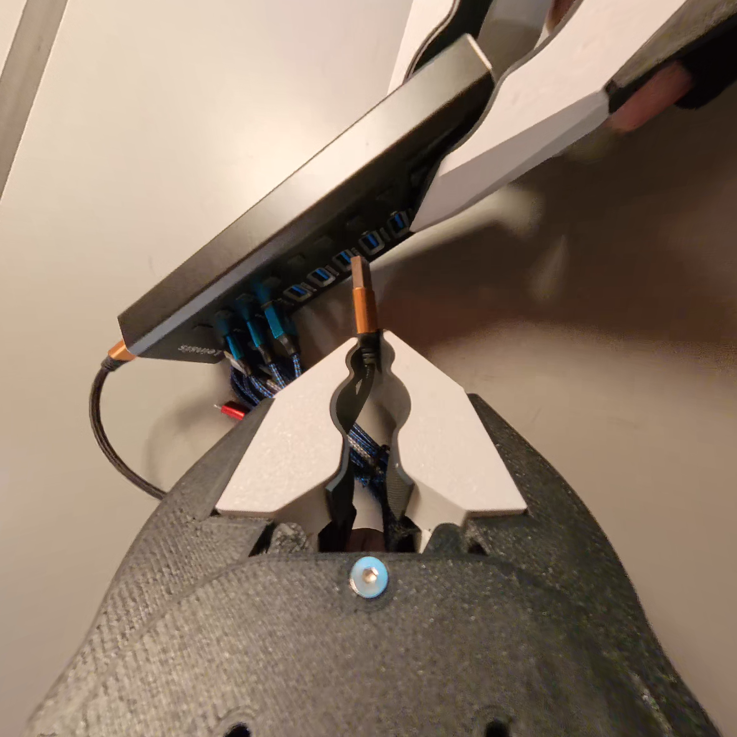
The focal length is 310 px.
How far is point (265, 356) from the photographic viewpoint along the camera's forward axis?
0.494 feet

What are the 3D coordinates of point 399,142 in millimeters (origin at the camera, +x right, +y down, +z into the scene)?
(10, -71, 98)

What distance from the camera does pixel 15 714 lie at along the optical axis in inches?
7.38

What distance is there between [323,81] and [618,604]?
0.256m

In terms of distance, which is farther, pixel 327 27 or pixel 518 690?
pixel 327 27

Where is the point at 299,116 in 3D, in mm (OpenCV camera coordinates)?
(-41, -150, 184)

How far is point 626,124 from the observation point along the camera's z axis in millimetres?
97

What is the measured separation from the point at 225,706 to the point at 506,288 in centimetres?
16.1

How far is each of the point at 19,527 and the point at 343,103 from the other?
0.333 meters

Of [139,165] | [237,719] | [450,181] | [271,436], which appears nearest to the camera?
[237,719]

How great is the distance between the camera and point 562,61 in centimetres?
7.8

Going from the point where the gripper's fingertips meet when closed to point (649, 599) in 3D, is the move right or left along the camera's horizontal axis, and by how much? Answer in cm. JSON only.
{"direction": "right", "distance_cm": 11.4}

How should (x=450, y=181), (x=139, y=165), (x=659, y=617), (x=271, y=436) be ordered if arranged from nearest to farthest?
(x=271, y=436) < (x=450, y=181) < (x=659, y=617) < (x=139, y=165)

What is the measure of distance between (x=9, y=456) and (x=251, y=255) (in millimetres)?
243

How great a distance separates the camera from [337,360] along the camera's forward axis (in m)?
0.113

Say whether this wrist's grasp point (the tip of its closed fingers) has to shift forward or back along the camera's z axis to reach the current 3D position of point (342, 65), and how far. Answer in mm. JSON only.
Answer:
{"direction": "forward", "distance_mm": 28}

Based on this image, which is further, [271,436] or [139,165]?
[139,165]

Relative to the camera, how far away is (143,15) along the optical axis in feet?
0.720

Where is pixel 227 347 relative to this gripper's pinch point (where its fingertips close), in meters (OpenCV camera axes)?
(-0.075, 0.005, 0.011)

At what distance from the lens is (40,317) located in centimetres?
21.5

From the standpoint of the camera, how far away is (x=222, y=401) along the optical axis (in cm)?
17.8

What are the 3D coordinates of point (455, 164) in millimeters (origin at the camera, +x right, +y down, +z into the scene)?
(28, -65, 99)

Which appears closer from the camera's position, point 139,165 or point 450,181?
point 450,181

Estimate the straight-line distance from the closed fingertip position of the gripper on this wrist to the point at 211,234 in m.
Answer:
0.123

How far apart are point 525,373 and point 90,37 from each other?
383mm

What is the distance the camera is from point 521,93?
0.085 meters

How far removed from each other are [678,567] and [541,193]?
17.2 cm
